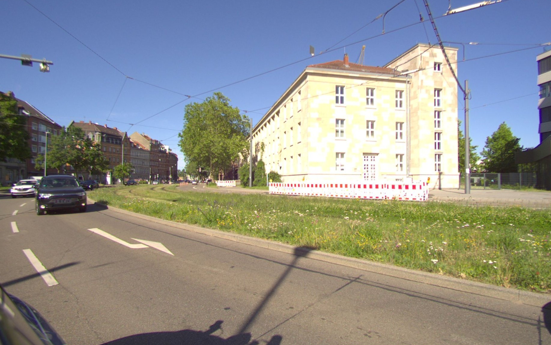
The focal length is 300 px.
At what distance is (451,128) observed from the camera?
33308 mm

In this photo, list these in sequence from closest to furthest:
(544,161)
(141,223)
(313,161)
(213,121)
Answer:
(141,223), (313,161), (544,161), (213,121)

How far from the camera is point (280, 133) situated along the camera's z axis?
141ft

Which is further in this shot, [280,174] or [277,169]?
[277,169]

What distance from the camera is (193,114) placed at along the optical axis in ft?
172

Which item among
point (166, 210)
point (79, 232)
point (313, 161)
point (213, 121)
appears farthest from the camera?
point (213, 121)

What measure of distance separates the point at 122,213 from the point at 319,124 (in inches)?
895

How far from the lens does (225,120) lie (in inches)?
2141

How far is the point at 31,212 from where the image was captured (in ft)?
47.8

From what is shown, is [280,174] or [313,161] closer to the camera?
[313,161]

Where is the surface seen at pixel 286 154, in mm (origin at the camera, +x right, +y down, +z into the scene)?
(1497, -2296, 39304)

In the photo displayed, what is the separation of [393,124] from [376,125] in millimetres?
2138

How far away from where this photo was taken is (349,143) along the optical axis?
1263 inches

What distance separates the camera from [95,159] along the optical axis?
2343 inches

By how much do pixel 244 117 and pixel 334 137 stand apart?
97.0ft

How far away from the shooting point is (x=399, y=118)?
3364cm

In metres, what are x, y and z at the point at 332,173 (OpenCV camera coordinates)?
(5.99, 0.09, 31.46)

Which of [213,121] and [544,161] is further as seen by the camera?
[213,121]

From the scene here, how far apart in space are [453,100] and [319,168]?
56.2 ft

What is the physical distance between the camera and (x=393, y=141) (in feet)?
109

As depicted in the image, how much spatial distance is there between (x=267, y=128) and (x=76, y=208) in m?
40.6

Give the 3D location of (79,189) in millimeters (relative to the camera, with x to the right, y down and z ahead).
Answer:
(-9322, 759, 14222)

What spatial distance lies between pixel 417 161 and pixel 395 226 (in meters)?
27.4
